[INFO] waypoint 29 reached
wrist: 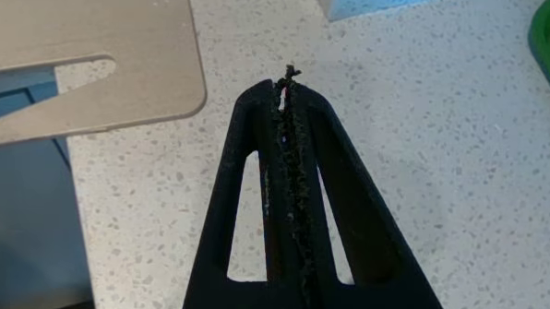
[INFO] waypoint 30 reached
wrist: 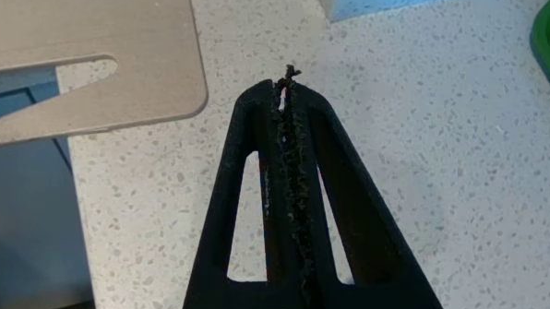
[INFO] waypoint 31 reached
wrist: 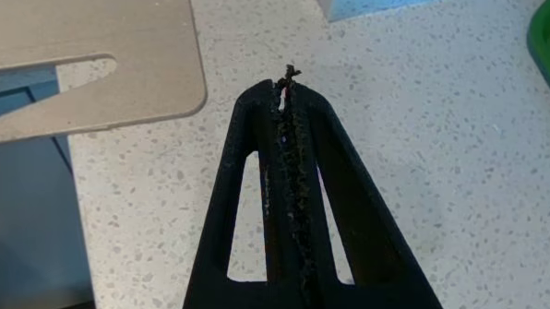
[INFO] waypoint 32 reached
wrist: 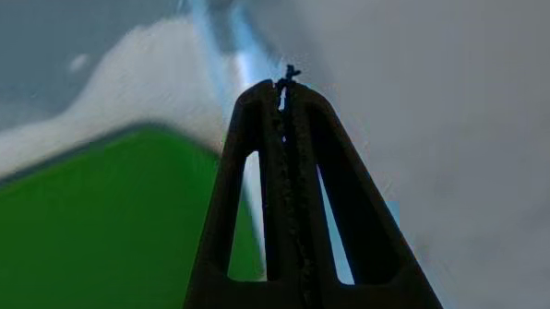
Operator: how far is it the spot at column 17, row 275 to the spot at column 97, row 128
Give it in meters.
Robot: 0.104
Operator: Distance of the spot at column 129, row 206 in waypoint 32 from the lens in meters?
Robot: 0.364
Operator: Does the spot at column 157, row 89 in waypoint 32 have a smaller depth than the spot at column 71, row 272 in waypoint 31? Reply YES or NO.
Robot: YES
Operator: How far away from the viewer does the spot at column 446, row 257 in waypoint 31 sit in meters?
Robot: 0.408
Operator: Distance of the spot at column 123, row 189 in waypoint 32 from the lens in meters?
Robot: 0.359
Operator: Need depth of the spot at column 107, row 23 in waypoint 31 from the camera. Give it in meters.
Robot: 0.432
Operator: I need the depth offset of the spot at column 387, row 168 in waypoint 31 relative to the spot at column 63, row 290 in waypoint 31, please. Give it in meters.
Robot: -0.453
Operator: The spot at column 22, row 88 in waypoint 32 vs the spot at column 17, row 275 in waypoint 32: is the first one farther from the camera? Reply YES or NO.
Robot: NO
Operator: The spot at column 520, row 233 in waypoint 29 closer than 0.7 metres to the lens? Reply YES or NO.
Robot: YES
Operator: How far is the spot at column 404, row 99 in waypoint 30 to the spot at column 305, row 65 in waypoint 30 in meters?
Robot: 0.077
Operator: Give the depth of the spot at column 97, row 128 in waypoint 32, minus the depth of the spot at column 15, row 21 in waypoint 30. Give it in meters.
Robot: -0.079
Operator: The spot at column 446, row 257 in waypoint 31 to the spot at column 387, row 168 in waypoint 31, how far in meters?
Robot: 0.070
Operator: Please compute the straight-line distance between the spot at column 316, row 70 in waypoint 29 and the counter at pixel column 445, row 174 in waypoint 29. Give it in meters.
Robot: 0.118
